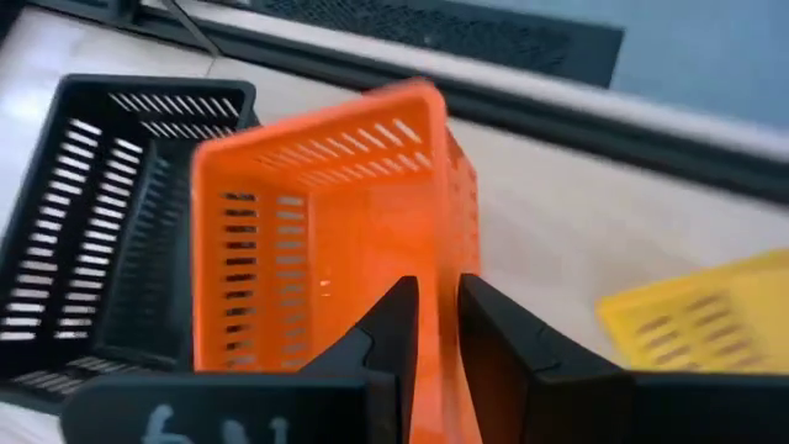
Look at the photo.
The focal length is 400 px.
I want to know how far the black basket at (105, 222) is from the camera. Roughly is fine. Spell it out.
twenty-three centimetres
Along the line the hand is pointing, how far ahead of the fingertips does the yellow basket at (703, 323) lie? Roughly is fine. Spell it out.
six centimetres
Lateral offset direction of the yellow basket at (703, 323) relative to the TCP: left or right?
right
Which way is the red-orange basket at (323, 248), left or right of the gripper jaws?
left
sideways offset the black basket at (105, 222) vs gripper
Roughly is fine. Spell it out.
left eighteen centimetres
